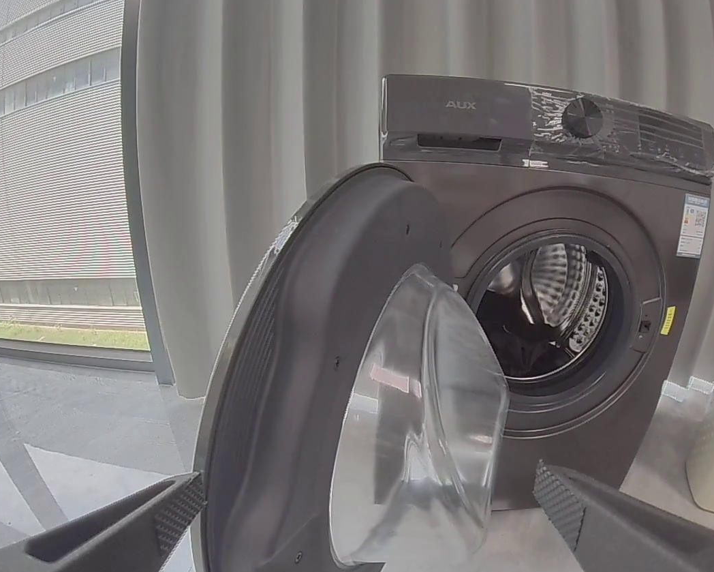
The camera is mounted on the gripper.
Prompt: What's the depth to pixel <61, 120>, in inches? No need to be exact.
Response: 41 inches

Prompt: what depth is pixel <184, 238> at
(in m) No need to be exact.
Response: 0.95 meters

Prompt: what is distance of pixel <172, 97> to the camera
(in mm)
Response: 827 millimeters

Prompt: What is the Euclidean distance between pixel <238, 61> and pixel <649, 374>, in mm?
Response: 1160 millimeters

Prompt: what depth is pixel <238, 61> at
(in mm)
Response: 786 millimeters

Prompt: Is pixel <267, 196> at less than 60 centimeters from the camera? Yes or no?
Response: no

